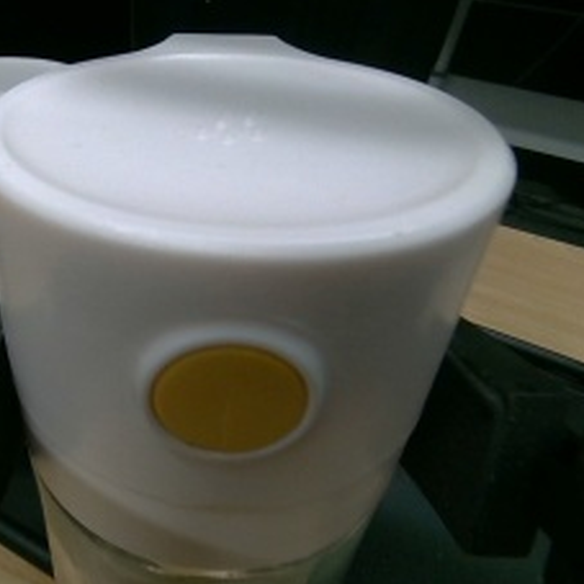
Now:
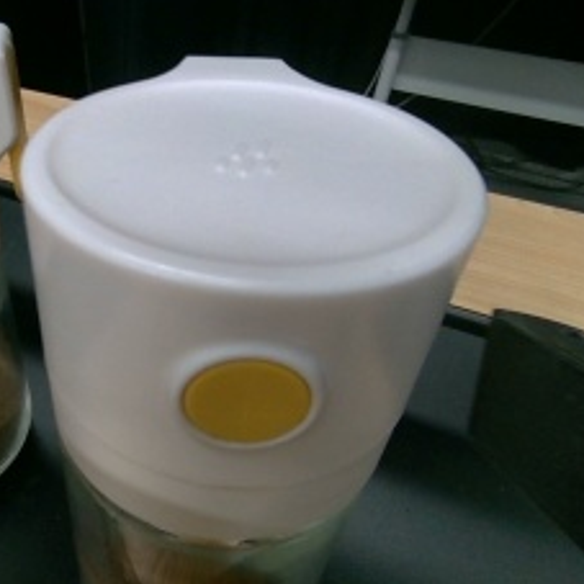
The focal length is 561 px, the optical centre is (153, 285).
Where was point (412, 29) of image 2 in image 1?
[452, 69]
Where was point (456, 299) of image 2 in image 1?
[469, 317]
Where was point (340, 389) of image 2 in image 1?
on the gripper
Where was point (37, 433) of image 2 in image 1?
hidden
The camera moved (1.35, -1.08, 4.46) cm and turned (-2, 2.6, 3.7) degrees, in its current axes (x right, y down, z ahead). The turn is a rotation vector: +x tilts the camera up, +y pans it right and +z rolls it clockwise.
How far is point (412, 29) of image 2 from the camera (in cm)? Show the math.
Same point in image 1: (452, 69)
Lens distortion: small
Corrected for the turn = (452, 69) rotated by (2, -2.6, -3.7) degrees = (409, 33)
Shift in y = 33 - 29 = 4 px, too small to triangulate
Estimated depth ≈ 155.7 cm
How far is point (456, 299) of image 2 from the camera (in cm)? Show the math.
Same point in image 1: (469, 317)
Lens distortion: small
Corrected for the turn = (469, 317) rotated by (2, -2.6, -3.7) degrees = (437, 278)
Shift in y = 278 - 299 = -21 px
Pixels from centre = 278 - 285 = -7 px
Depth = (focal length × move down - pixels from centre × move ahead) / shift = (561 × (-1.08) - (-7) × 4.46) / (-21) = (-605.88 - (-31.22)) / (-21) = -574.66 / (-21) = 27.4 cm
